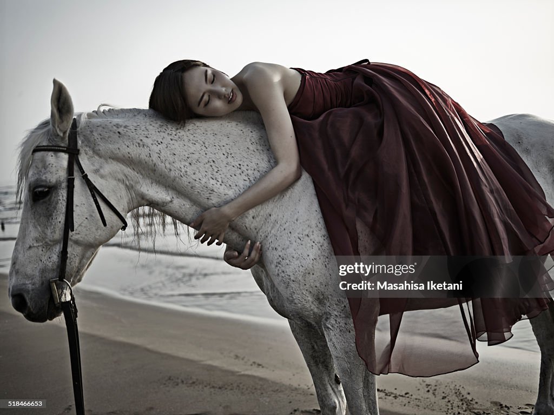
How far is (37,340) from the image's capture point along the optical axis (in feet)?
13.2

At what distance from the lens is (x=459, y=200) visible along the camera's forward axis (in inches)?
65.3

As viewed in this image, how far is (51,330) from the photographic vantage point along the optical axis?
4312mm

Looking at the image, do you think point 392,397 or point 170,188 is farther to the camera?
point 392,397

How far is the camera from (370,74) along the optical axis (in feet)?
6.15

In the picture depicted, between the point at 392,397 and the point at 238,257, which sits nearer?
the point at 238,257

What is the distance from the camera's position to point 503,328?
1.65m

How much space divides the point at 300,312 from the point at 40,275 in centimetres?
85

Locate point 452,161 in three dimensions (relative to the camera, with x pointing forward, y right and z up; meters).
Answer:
(1.70, 0.60, 0.16)

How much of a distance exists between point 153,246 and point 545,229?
1468 millimetres

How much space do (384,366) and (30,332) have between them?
365 centimetres

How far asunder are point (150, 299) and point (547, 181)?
4.52m

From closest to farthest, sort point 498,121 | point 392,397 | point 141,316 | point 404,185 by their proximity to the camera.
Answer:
point 404,185, point 498,121, point 392,397, point 141,316

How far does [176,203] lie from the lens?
5.65 feet

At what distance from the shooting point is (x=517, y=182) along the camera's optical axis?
1859 mm

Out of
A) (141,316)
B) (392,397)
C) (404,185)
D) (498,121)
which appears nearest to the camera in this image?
(404,185)

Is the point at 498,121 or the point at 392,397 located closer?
the point at 498,121

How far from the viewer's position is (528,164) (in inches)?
81.8

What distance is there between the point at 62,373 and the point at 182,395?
97 cm

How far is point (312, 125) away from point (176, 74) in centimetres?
50

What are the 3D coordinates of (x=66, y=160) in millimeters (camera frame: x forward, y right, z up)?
(1583, -674, 150)

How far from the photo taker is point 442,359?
1637mm

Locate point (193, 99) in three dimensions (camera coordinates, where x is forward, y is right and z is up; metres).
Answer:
(1.71, -0.29, 0.37)
